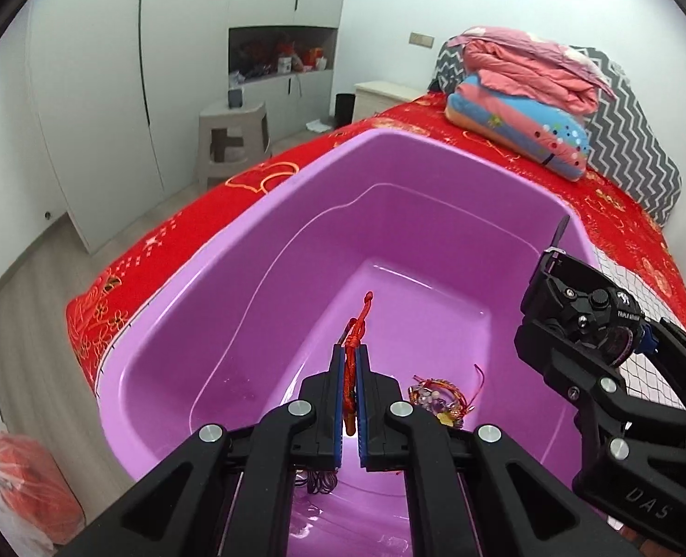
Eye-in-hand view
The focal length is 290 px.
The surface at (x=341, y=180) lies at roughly 9 in from the camera.
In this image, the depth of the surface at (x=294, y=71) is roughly 65 in.
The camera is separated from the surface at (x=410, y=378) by 11 in.
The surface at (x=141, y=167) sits 41 in from the camera.
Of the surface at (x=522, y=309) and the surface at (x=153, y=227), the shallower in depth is the surface at (x=522, y=309).
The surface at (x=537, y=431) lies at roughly 6 in from the camera.
